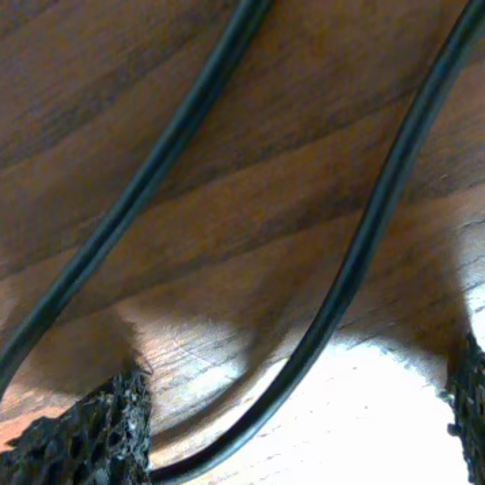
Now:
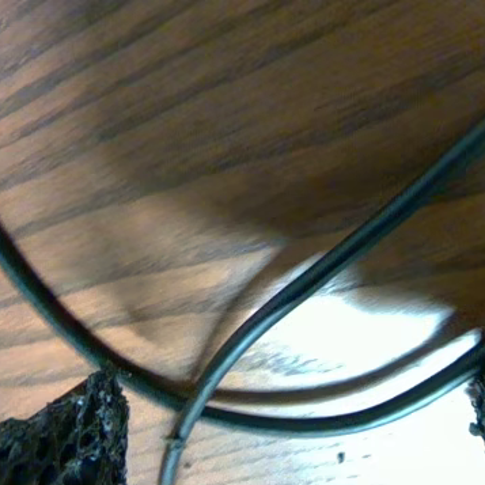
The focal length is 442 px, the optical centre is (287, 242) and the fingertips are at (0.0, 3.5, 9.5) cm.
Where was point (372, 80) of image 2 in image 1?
[64, 83]
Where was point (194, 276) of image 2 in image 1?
out of view
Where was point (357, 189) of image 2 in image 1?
[82, 201]
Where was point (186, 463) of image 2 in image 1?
out of view
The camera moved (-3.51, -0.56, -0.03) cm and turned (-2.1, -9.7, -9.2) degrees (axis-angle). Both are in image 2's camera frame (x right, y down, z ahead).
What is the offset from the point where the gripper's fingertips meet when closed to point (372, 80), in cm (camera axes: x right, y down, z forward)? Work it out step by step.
Same point in image 1: (64, 83)
Lens distortion: small
Corrected for the turn = (64, 83) rotated by (2.1, 9.7, 9.2) degrees = (176, 49)
Parallax in x = 176 - 372 = -196 px
Pixels from centre = 176 - 287 = -111 px
Depth = (focal length · move right - pixels from centre · move ahead) / parallax = (442 · (-3.51) - (-111) · (-0.03)) / (-196) = (-1551.42 - 3.33) / (-196) = -1554.75 / (-196) = 7.9 cm
Right of the camera = (x - centre x) · depth / focal length = (372 - 287) · 7.9 / 442 = 1.5 cm
Down from the camera = (y - centre y) · depth / focal length = (80 - 242) · 7.9 / 442 = -2.9 cm
From the fingertips = (right, down, depth) - fingertips = (1.5, -2.9, 7.9) - (0.0, 3.5, 9.5) = (1.5, -6.4, -1.6) cm
Is that point where the fingertips would close? no
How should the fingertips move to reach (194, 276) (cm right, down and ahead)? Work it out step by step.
Same point in image 1: out of view, so can't triangulate
Estimated depth ≈ 10.2 cm
Right of the camera = (x - centre x) · depth / focal length = (194 - 287) · 10.2 / 442 = -2.1 cm
Down from the camera = (y - centre y) · depth / focal length = (276 - 242) · 10.2 / 442 = 0.8 cm
From the fingertips = (right, down, depth) - fingertips = (-2.1, 0.8, 10.2) - (0.0, 3.5, 9.5) = (-2.1, -2.7, 0.7) cm
Is that point where the fingertips would close? no
